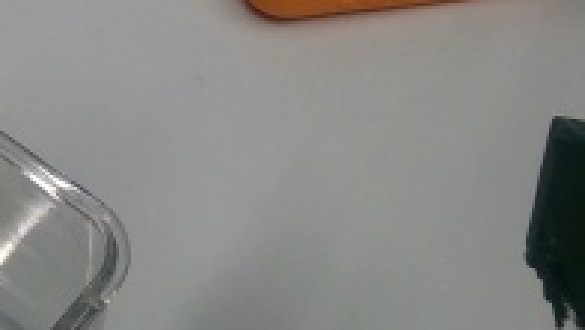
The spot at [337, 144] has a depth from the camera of 0.220 metres.
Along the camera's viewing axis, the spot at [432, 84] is 0.249 metres out.
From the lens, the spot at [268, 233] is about 0.194 metres away.
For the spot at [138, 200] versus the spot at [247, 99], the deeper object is the spot at [247, 99].
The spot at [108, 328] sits 0.164 metres from the camera.
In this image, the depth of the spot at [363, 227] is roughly 0.205 metres.
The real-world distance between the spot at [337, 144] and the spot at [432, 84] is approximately 0.052 metres.
